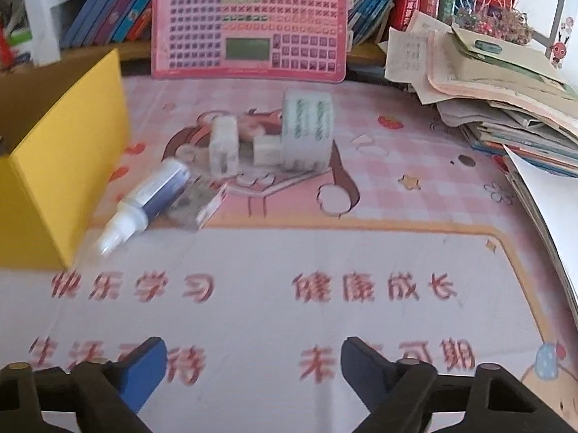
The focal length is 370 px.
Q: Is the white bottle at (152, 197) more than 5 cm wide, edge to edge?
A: No.
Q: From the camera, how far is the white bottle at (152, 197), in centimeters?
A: 30.6 cm or so.
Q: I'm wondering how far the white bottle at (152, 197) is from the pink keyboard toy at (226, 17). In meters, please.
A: Best guess: 0.388 m.
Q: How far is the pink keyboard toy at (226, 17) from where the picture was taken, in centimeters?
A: 50.2 cm.
